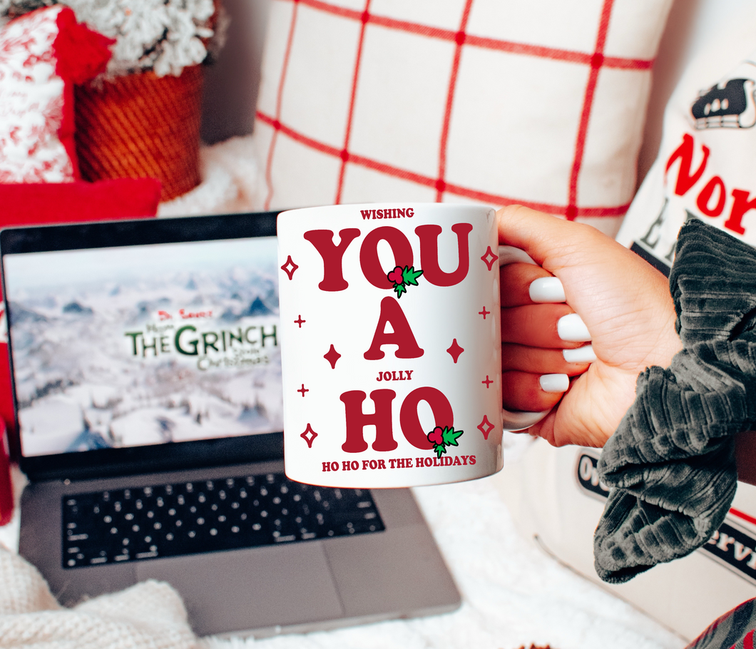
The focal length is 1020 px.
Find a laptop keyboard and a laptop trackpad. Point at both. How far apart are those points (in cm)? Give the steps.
Laptop keyboard: pixel (207, 519), depth: about 84.6 cm
Laptop trackpad: pixel (250, 587), depth: about 76.9 cm
Offset across the image: about 5.8 cm
Depth offset = 84.6 - 76.9 = 7.7 cm
Total distance = sqrt(offset across the image^2 + depth offset^2) = sqrt(5.8^2 + 7.7^2) = 9.6 cm
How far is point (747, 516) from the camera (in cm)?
71.6
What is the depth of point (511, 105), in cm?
88.2
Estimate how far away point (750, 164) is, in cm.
74.8
